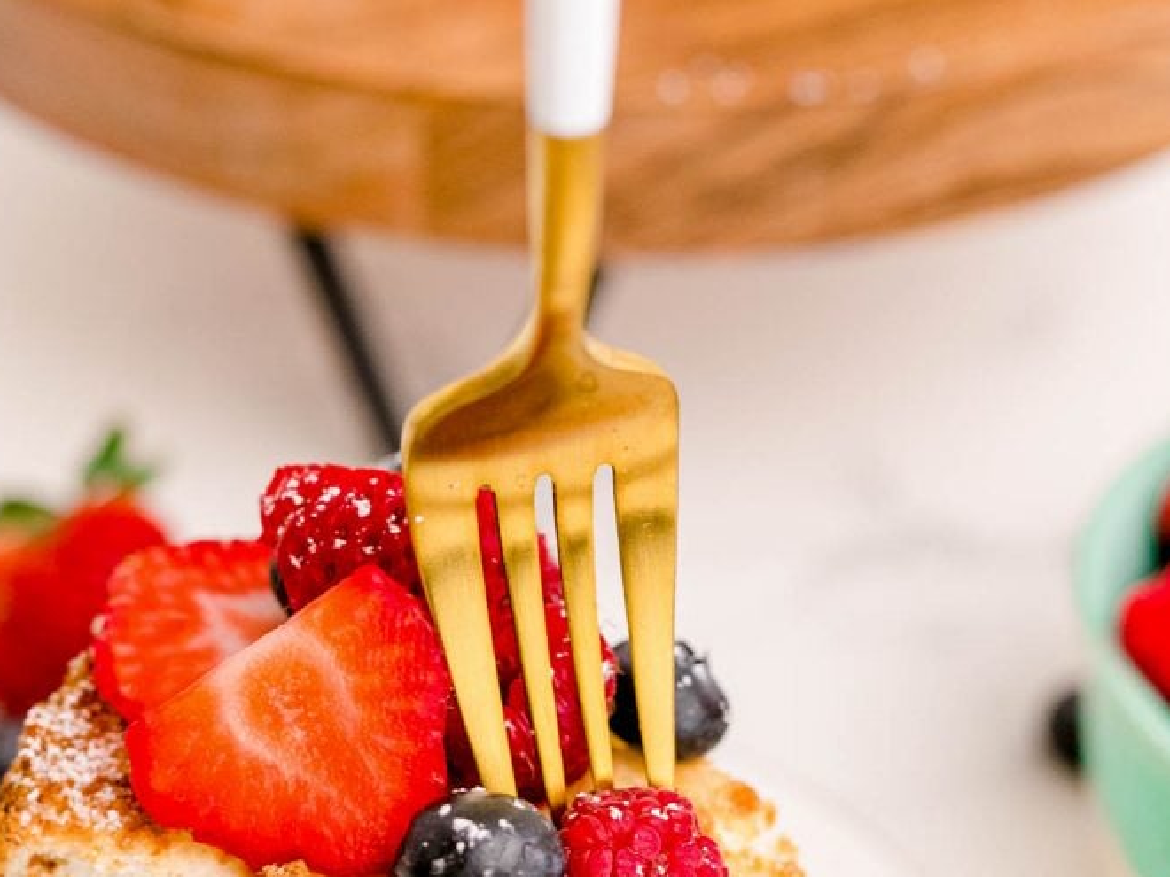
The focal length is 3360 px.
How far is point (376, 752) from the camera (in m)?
0.316
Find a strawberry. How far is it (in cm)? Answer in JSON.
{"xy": [305, 734], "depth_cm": 31.6}
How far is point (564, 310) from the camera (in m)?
0.308
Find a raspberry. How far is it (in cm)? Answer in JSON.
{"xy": [640, 860], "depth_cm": 31.3}
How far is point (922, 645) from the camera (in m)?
0.457
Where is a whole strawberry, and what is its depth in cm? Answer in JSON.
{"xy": [46, 576], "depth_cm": 40.9}
